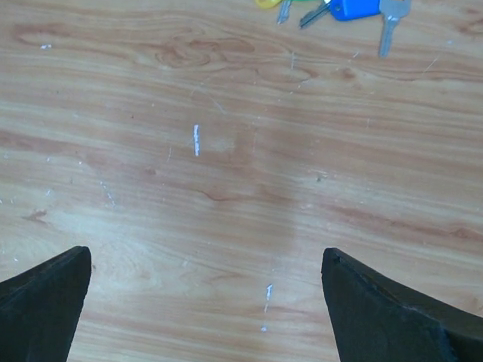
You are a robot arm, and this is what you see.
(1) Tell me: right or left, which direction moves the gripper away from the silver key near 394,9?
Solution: Left
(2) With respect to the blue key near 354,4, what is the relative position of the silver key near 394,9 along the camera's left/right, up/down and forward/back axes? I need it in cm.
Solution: Right 3.3 cm, down 0.3 cm, forward 0.2 cm
